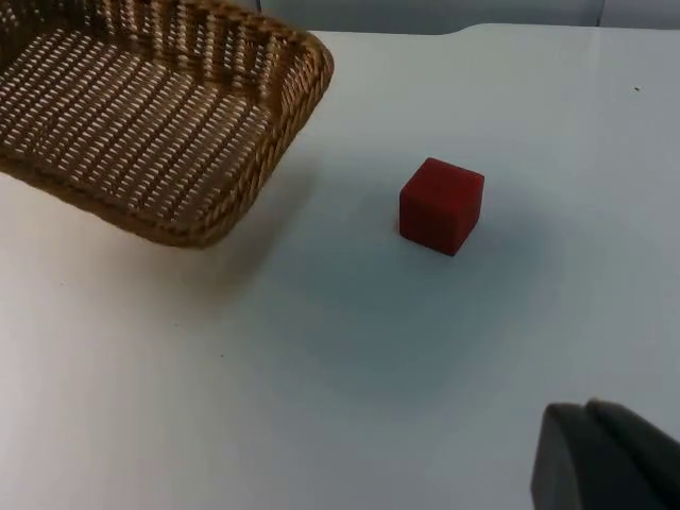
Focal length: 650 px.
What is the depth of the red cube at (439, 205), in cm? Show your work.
Physical size: about 6.5 cm
Endpoints: (426, 245), (453, 166)
Apparent size = sqrt((453 - 426)^2 + (245 - 166)^2) = 83 px
Distance = focal length * physical size / apparent size = 650 * 6.5 / 83 = 50.9 cm
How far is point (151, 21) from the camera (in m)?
0.530
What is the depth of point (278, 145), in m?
0.455
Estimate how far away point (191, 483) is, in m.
0.404
